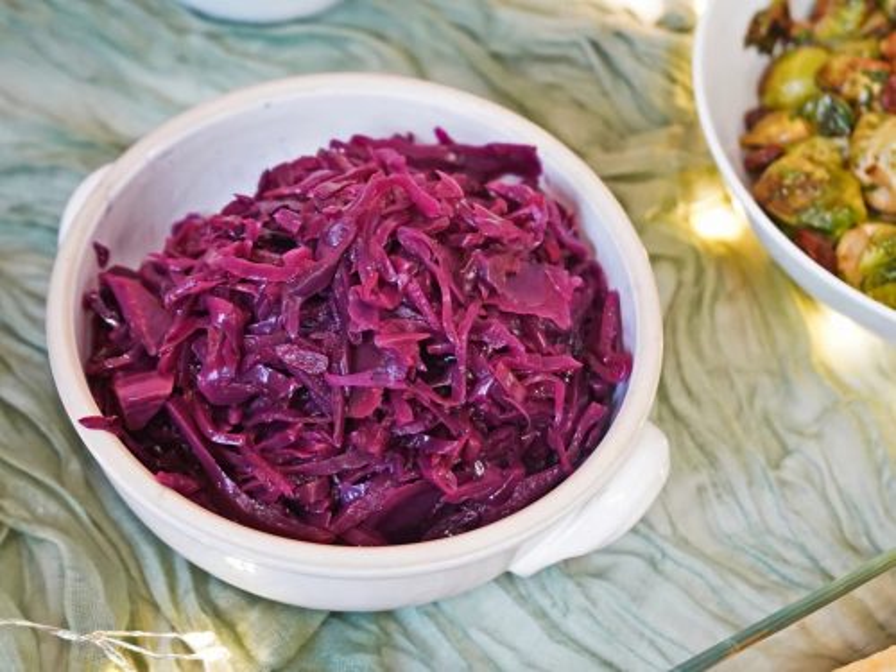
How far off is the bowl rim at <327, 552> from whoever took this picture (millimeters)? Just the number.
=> 463
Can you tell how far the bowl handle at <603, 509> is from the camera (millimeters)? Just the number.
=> 503
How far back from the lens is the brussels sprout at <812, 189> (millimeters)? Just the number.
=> 590
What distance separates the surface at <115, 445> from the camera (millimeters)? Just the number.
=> 479
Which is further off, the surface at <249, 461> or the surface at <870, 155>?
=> surface at <870, 155>
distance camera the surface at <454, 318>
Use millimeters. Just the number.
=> 487
